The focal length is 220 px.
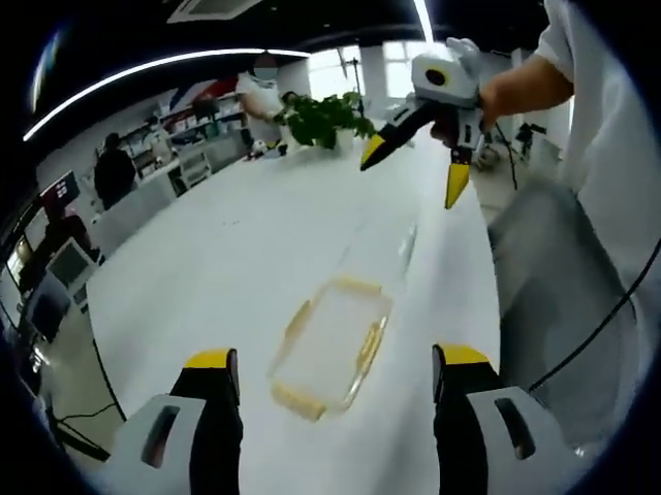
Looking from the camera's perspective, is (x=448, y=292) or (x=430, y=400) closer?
(x=430, y=400)

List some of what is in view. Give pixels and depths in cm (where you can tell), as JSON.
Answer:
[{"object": "white table", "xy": [206, 268], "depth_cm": 40.7}, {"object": "clear plastic food container", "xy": [332, 347]}]

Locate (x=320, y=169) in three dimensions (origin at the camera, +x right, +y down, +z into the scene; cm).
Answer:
(-5.5, -28.8, 76.1)

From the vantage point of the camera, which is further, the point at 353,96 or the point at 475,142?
the point at 353,96

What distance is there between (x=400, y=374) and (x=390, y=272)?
16.6cm

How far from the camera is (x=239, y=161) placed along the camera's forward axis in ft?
3.709

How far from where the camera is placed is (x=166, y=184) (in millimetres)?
2026

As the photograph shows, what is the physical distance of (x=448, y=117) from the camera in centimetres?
21.0

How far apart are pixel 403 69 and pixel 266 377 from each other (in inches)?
224.08

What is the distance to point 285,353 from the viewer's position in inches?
10.03

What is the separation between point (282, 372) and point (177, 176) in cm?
300.9

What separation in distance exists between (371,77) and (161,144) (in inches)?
187.98

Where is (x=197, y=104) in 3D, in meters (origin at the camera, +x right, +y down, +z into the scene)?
(-2.377, -2.488, 2.590)

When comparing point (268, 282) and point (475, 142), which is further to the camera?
point (268, 282)

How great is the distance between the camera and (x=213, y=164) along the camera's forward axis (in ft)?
7.845

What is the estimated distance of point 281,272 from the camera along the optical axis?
1.221 feet

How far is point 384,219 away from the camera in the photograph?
46.0 cm

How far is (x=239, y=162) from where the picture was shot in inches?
43.34
